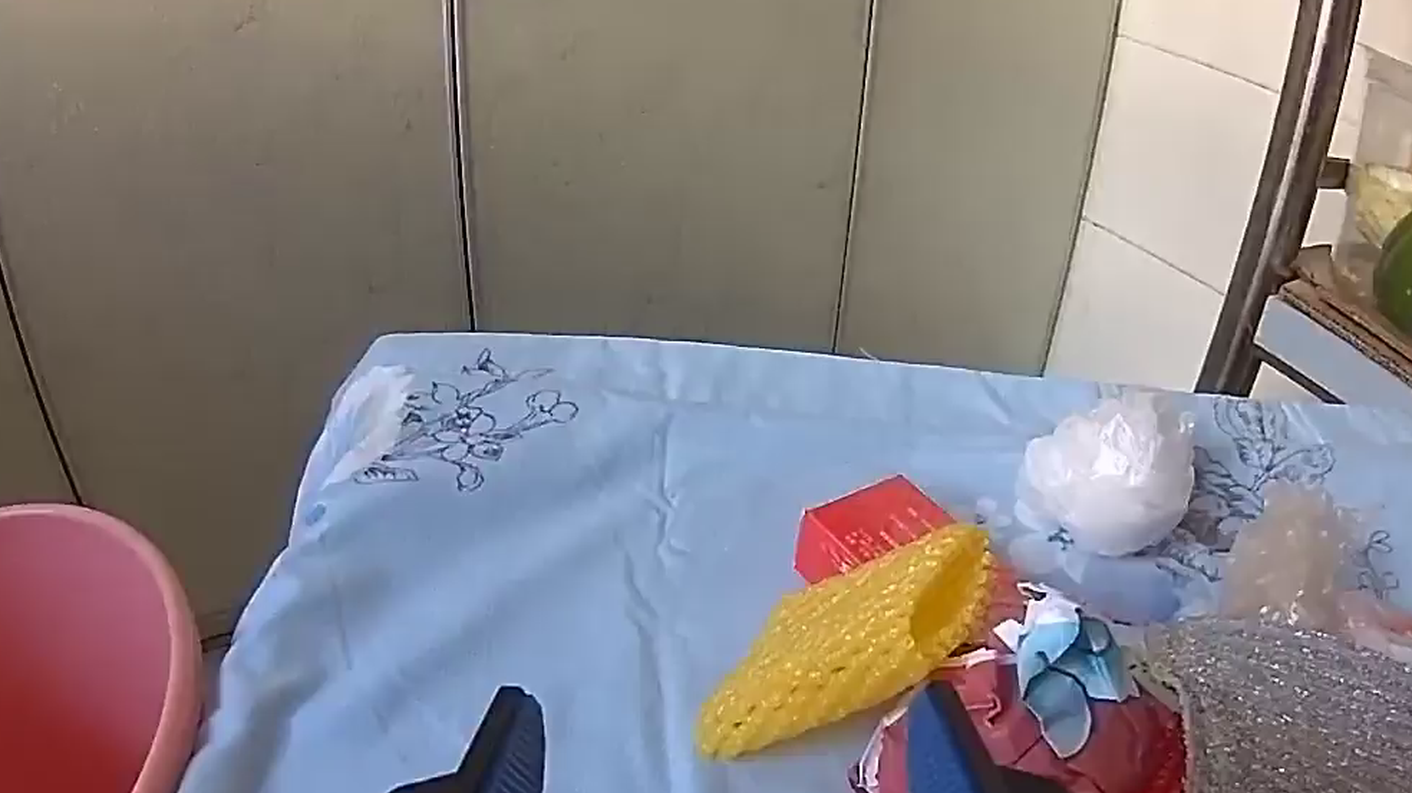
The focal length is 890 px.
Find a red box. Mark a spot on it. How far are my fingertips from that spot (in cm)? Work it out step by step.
Where the fingertips would meet: pixel (727, 714), depth ≈ 13.1 cm
Red box: pixel (867, 522), depth ≈ 27.4 cm
Ahead = object depth - fingertip depth = 27.4 - 13.1 = 14.3 cm
Right of the fingertips ≈ 4.3 cm
Down from the fingertips ≈ -2.3 cm
Total distance = sqrt(ahead^2 + right^2 + down^2) = sqrt(14.3^2 + 4.3^2 + (-2.3)^2) = 15.1 cm
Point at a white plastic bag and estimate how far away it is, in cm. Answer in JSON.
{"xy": [1111, 472], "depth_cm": 28.0}
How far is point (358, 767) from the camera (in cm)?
21.4
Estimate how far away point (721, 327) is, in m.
0.89
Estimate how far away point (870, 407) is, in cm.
35.8
